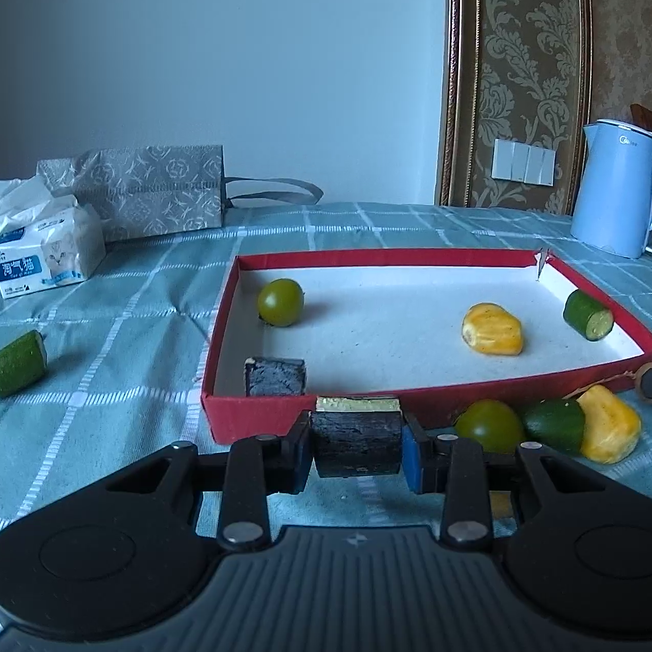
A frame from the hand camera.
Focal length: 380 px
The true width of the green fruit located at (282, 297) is 3.3 centimeters.
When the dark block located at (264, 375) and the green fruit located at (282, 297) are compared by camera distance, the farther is the green fruit.
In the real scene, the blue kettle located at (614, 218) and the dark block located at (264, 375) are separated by 63.1 centimeters, point to point.
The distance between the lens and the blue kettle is 52.6 centimeters.
